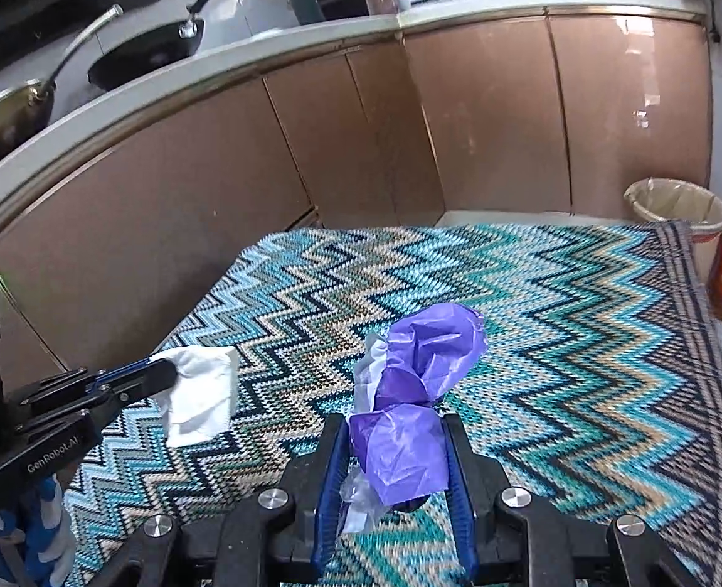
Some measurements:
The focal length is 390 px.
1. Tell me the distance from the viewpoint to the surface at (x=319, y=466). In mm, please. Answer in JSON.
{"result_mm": 90}
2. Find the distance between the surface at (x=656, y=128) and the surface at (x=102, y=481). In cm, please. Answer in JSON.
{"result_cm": 133.6}
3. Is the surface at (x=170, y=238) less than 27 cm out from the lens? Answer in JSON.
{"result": false}
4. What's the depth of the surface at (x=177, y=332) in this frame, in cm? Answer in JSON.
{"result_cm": 47.2}
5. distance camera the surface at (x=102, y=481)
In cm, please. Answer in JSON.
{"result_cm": 30.1}
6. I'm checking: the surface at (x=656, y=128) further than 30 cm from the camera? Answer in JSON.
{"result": true}
